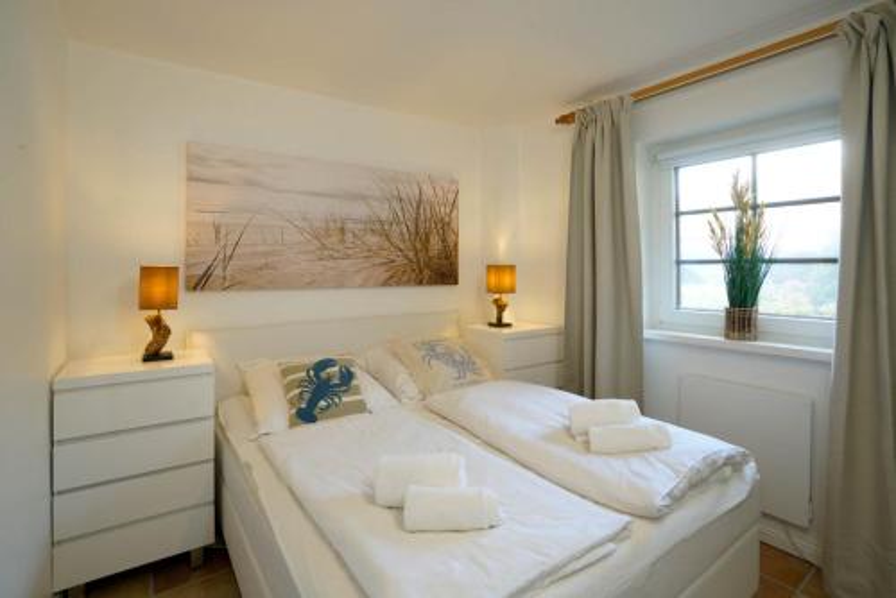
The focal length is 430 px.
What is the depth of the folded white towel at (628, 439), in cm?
147.1
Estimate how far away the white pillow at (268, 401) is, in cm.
190.8
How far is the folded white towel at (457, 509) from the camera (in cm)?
108.4
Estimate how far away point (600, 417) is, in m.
1.62
